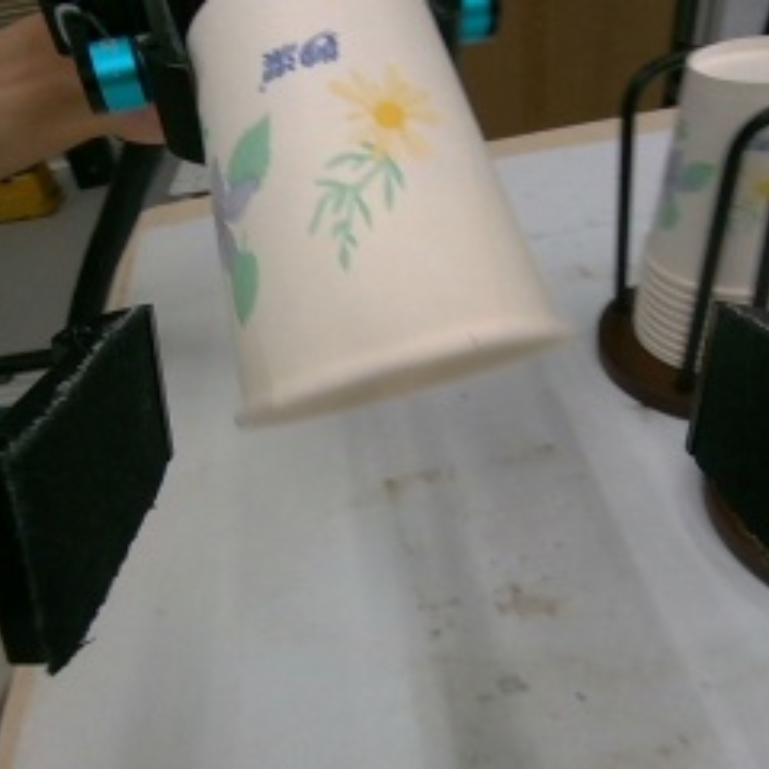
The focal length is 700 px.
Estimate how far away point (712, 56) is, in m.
0.259
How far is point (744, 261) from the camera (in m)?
0.266
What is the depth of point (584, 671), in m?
0.222
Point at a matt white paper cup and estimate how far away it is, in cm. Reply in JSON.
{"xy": [392, 299], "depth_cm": 11.1}
